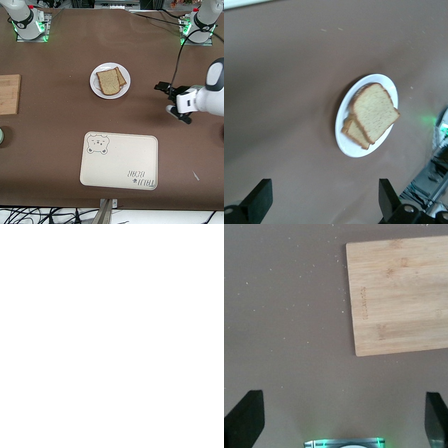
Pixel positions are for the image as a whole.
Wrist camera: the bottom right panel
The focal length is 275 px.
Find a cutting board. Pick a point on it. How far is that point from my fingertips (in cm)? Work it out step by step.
Where the fingertips would meet: at (347, 398), depth ≈ 16.4 cm
Cutting board: at (427, 293), depth ≈ 55.4 cm
Forward = object depth − fingertip depth = 55.4 − 16.4 = 39.0 cm
Right of the fingertips ≈ 13.7 cm
Down from the fingertips ≈ -7.0 cm
Total distance = √(forward² + right² + down²) = √(39.0² + 13.7² + (-7.0)²) = 41.9 cm
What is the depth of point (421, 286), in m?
0.55
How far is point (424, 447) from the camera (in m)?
0.68
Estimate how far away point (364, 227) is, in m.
0.52
